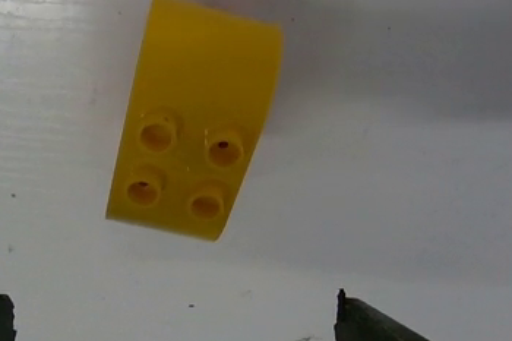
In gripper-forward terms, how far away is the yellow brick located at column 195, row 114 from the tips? 2.5 centimetres forward.
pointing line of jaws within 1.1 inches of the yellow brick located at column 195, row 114 No
